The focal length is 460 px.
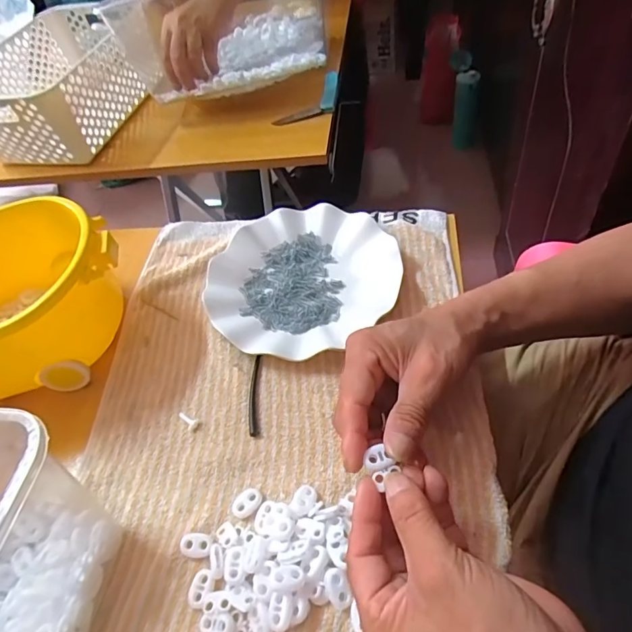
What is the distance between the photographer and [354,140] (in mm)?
1421

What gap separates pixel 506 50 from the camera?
1.180 metres

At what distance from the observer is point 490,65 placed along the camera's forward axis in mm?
1246

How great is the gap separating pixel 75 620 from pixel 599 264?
0.417 m

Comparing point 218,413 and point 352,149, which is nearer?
point 218,413

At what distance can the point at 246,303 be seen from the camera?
17.35 inches

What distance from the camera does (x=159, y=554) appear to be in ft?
1.067

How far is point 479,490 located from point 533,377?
156 millimetres

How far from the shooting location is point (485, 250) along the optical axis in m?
1.159

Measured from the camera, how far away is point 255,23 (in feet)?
2.655

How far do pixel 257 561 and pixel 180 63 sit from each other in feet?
2.071

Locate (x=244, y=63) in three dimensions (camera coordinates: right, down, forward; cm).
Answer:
(-11.5, -40.6, 74.5)

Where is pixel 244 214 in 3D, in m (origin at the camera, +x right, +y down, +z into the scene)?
(-0.187, -0.264, 1.202)

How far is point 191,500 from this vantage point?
0.344 metres

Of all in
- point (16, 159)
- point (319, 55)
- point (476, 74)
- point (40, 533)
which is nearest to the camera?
point (40, 533)

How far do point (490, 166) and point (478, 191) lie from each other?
3.30 inches

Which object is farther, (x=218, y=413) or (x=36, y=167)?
(x=36, y=167)

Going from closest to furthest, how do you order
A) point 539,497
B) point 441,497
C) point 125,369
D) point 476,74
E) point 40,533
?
point 441,497, point 40,533, point 539,497, point 125,369, point 476,74

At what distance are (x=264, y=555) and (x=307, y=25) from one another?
30.71 inches

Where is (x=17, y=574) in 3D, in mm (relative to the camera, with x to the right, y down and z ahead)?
(-198, 171, 307)

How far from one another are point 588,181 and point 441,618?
484mm

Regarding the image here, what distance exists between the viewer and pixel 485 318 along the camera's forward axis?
330 millimetres

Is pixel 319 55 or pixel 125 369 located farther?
pixel 319 55
